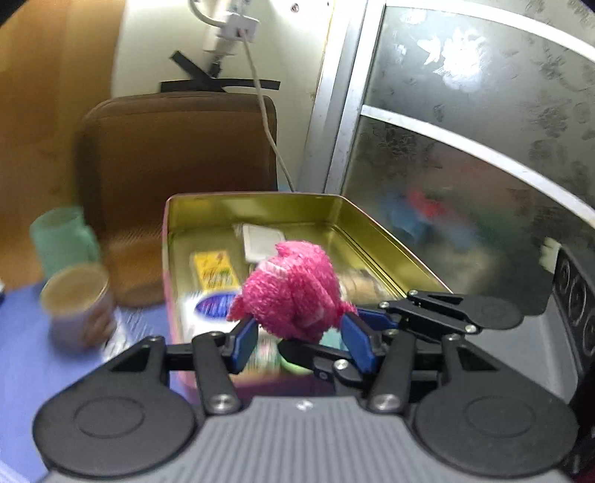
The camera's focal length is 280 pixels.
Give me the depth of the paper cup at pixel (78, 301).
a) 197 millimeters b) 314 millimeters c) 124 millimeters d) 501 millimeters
a
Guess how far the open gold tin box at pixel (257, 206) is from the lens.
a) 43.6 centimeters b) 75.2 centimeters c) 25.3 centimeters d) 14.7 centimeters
a
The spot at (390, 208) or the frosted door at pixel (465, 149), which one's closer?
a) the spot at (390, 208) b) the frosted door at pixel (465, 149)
b
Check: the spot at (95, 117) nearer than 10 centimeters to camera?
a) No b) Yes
a
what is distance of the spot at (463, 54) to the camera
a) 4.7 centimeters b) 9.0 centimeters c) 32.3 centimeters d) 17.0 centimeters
c
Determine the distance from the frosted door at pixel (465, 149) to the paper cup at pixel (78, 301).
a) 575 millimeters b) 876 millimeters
a
